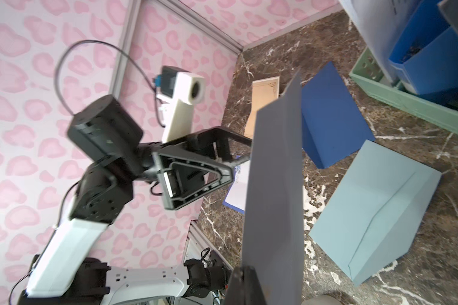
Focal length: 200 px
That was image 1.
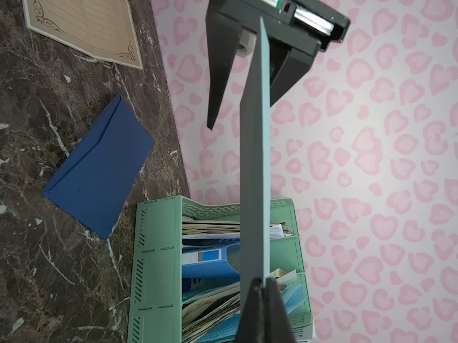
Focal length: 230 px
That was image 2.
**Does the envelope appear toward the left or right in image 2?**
left

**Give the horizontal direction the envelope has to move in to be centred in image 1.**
left

